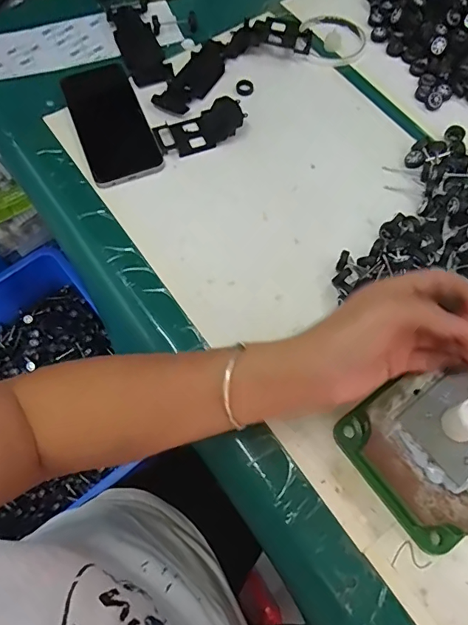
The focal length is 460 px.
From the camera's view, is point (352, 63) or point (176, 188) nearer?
point (176, 188)

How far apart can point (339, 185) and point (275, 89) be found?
151mm

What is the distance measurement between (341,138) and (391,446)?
33.1cm

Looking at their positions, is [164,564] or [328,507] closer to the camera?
[328,507]

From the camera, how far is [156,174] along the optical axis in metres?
0.476

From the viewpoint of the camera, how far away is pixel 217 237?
1.484 ft

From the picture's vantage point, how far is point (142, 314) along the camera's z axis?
0.425 m

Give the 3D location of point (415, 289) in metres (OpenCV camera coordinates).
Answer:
(0.129, -0.016, 0.325)

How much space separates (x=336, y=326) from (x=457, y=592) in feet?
0.714

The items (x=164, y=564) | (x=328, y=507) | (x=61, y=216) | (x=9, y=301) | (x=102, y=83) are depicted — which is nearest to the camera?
(x=328, y=507)

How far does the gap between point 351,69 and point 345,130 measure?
0.100 m

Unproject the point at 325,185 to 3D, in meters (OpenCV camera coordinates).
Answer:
(0.094, -0.132, 0.475)

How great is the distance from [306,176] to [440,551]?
357 mm

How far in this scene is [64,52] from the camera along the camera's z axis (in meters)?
0.555

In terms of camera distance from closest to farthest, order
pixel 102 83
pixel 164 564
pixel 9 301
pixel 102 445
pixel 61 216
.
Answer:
pixel 102 445, pixel 164 564, pixel 61 216, pixel 102 83, pixel 9 301

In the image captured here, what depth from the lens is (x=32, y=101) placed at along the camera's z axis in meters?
0.509

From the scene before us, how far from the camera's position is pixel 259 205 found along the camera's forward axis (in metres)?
0.466

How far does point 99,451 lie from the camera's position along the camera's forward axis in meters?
0.313

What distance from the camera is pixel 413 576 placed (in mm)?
336

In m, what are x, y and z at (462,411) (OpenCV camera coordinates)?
(0.156, 0.067, 0.313)

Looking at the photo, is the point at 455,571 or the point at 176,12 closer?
the point at 455,571

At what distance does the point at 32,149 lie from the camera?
488 millimetres

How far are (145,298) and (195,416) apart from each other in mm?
148
